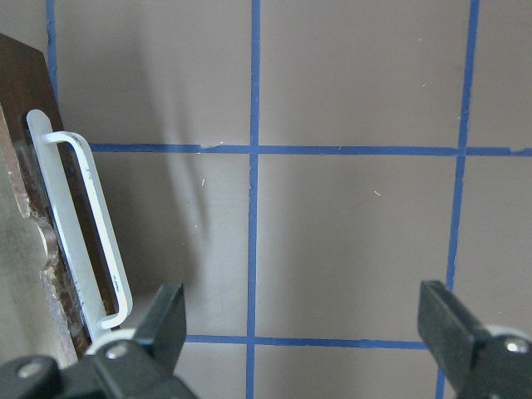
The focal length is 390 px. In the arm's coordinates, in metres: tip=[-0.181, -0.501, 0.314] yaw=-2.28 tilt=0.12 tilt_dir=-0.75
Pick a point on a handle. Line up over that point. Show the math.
Handle: at (45, 137)
Going straight down, the gripper lands at: (287, 207)
Gap right in the picture ≈ -0.191 m
Gap up in the picture ≈ 0.076 m
Picture right, in the arm's axes = (cos(yaw), sin(yaw)) = (cos(-2.28), sin(-2.28)) = (-0.651, -0.759)
Picture up, in the arm's axes = (-sin(yaw), cos(yaw)) = (0.759, -0.651)
Move = gap right × picture right + gap up × picture up = -0.191 × (-0.651, -0.759) + 0.076 × (0.759, -0.651) = (0.182, 0.095) m
New position = tip + move = (-0.181, -0.501) + (0.182, 0.095) = (0.001, -0.406) m
Length of the move = √(0.182² + 0.095²) = 0.205 m
Already lined up (within 0.02 m)? 0.205 ≥ 0.02, so no
